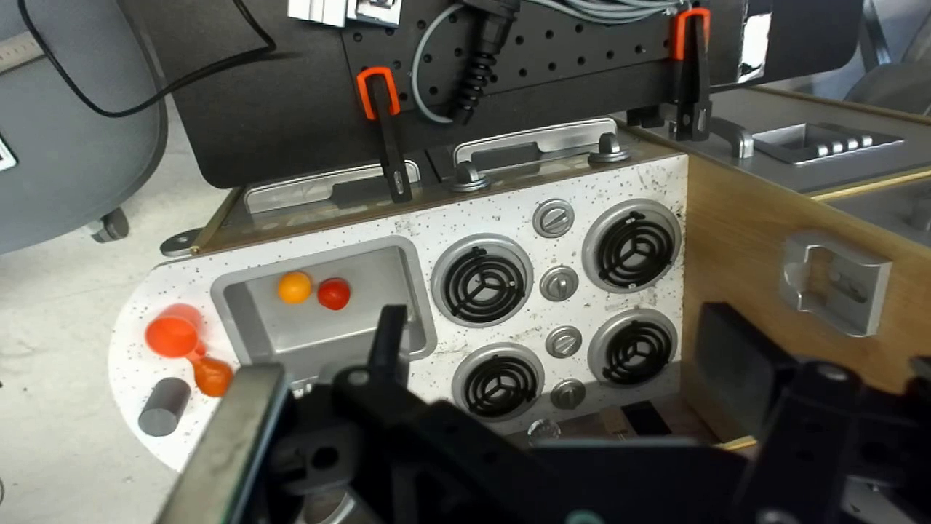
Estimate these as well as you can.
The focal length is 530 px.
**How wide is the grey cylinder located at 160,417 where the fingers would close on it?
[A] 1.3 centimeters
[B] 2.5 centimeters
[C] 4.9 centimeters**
[C]

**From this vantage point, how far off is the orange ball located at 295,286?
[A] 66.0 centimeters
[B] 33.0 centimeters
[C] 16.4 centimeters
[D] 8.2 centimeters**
[A]

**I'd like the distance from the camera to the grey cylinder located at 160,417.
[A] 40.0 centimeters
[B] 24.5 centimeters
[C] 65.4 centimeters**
[C]

